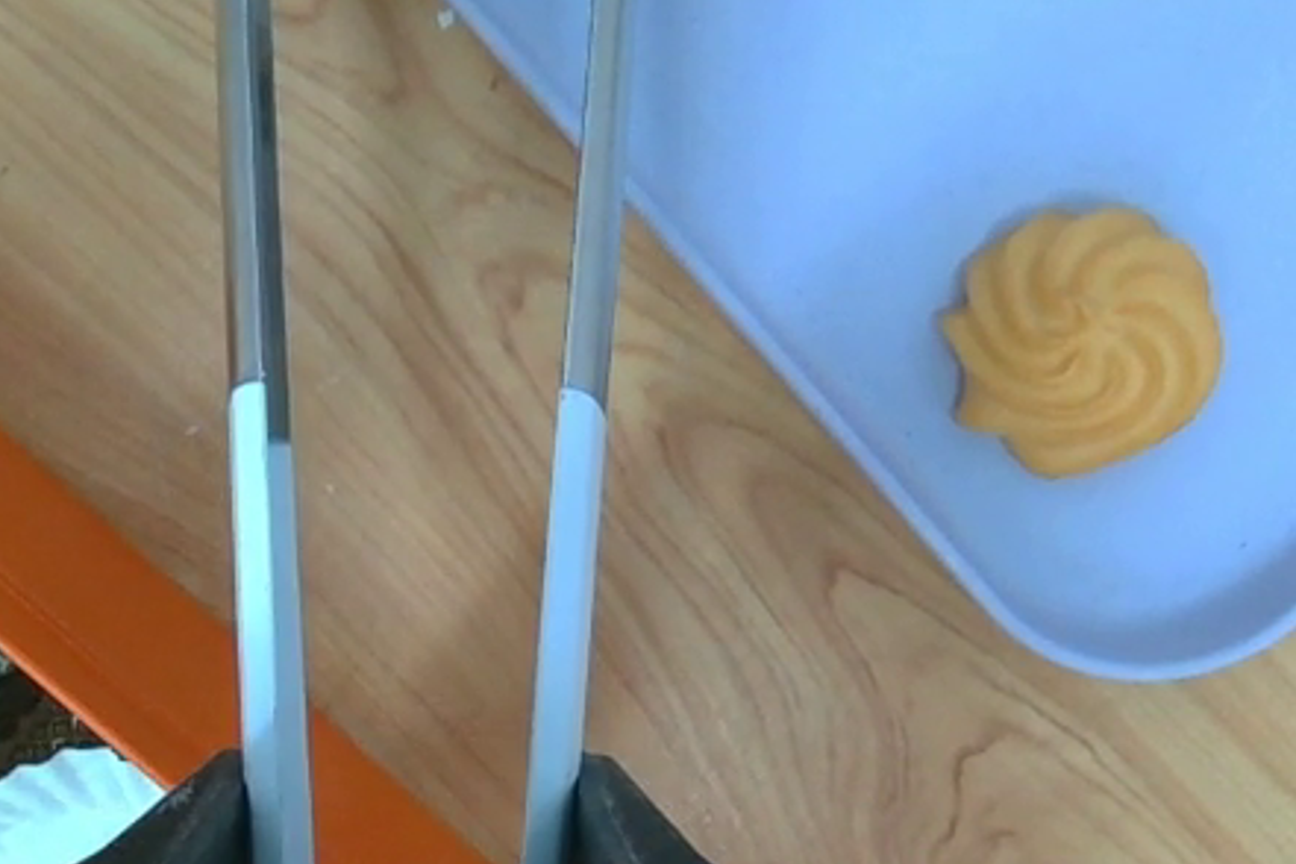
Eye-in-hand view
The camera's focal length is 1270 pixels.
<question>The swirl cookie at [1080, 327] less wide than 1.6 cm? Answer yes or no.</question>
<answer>no</answer>
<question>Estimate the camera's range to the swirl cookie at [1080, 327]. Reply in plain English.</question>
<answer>Seen from the camera, the swirl cookie at [1080, 327] lies at a depth of 19.5 cm.</answer>
